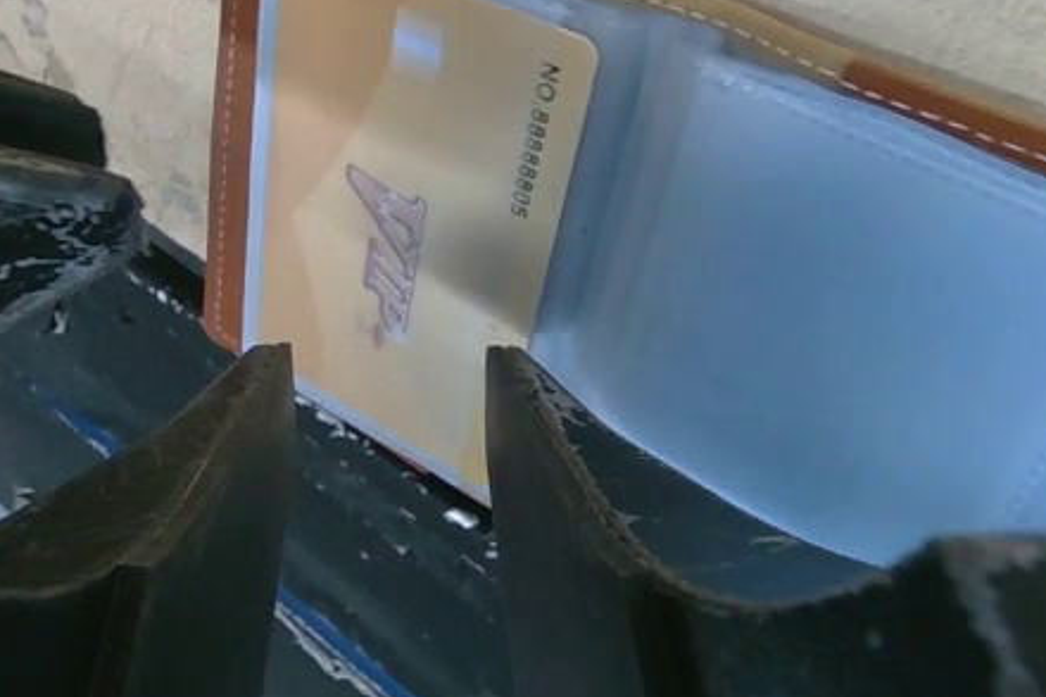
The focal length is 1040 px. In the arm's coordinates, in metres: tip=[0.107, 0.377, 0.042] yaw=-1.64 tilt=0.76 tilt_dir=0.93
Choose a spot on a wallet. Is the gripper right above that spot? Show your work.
Wallet: pixel (942, 317)
Where the gripper would land: (474, 313)
Error right in the picture ≈ 0.064 m
Error up in the picture ≈ 0.022 m
Picture right, in the arm's axes = (cos(yaw), sin(yaw)) = (cos(-1.64), sin(-1.64)) = (-0.069, -0.998)
Picture up, in the arm's axes = (-sin(yaw), cos(yaw)) = (0.998, -0.069)
Move = error right · picture right + error up · picture up = 0.064 · (-0.069, -0.998) + 0.022 · (0.998, -0.069) = (0.018, -0.065) m
New position = tip + move = (0.107, 0.377) + (0.018, -0.065) = (0.125, 0.312) m
Distance to move = √(0.018² + (-0.065)²) = 0.067 m
Lined up (within 0.02 m)? 0.067 ≥ 0.02, so no
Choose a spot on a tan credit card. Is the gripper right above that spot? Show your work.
Tan credit card: pixel (431, 86)
Where the gripper would land: (474, 313)
Error right in the picture ≈ -0.009 m
Error up in the picture ≈ 0.036 m
Picture right, in the arm's axes = (cos(yaw), sin(yaw)) = (cos(-1.64), sin(-1.64)) = (-0.069, -0.998)
Picture up, in the arm's axes = (-sin(yaw), cos(yaw)) = (0.998, -0.069)
Move = error right · picture right + error up · picture up = -0.009 · (-0.069, -0.998) + 0.036 · (0.998, -0.069) = (0.037, 0.006) m
New position = tip + move = (0.107, 0.377) + (0.037, 0.006) = (0.144, 0.383) m
Distance to move = √(0.037² + 0.006²) = 0.037 m
Lined up (within 0.02 m)? 0.037 ≥ 0.02, so no
